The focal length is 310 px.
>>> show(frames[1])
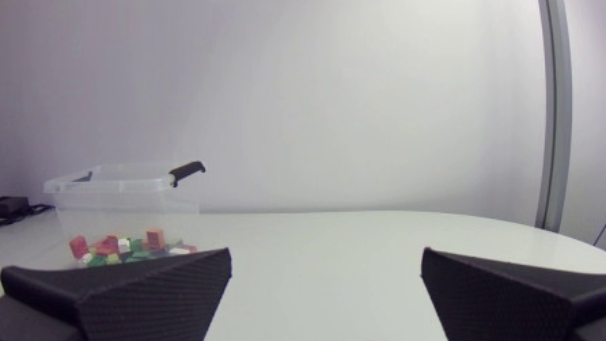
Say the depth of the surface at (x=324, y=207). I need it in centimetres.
The depth is 82.1 cm.
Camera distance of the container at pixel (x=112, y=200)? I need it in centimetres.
About 39.9 cm from the camera.
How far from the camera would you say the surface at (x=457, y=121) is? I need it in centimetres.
Close to 76.1 cm.
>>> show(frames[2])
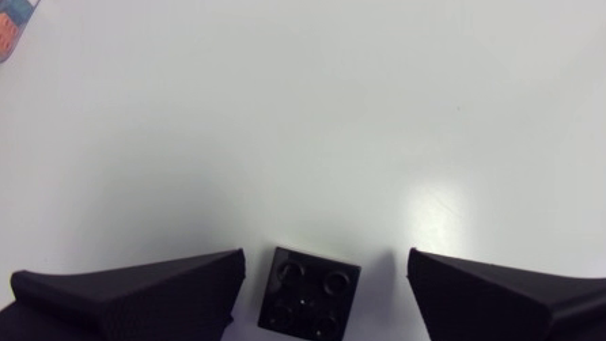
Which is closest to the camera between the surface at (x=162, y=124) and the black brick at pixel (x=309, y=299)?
That's the black brick at pixel (x=309, y=299).
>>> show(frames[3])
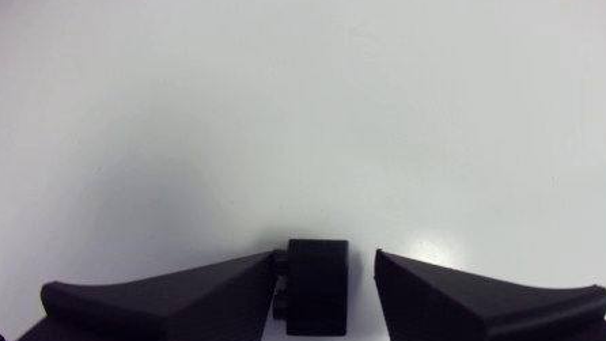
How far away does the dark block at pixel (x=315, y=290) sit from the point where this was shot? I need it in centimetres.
Its depth is about 10.6 cm.
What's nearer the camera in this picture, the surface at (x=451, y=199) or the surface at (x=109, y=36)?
Pretty sure it's the surface at (x=451, y=199).
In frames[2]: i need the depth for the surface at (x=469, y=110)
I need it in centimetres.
13.3 cm, roughly.
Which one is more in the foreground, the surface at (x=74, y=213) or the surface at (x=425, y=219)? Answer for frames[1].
The surface at (x=74, y=213) is nearer.
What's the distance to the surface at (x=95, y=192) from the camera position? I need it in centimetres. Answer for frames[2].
It's about 13.6 cm away.
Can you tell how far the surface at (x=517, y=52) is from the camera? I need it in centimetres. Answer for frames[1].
Depth: 71.0 cm.
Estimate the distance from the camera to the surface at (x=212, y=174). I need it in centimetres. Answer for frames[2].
It's roughly 13.4 cm from the lens.
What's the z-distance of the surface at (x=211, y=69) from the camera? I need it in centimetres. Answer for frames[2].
Depth: 14.6 cm.
